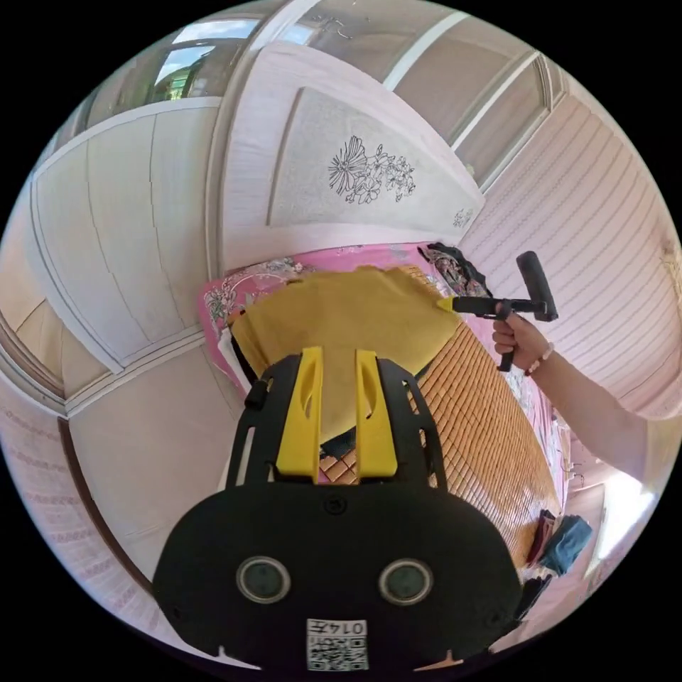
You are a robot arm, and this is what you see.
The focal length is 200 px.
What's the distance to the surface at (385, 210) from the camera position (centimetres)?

65.6 cm.

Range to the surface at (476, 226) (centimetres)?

143.6 cm.

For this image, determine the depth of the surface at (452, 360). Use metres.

0.632 m.

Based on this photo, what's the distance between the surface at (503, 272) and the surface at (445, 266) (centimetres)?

103.3 cm.

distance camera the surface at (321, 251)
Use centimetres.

64.5 cm.

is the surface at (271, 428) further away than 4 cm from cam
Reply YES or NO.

YES.

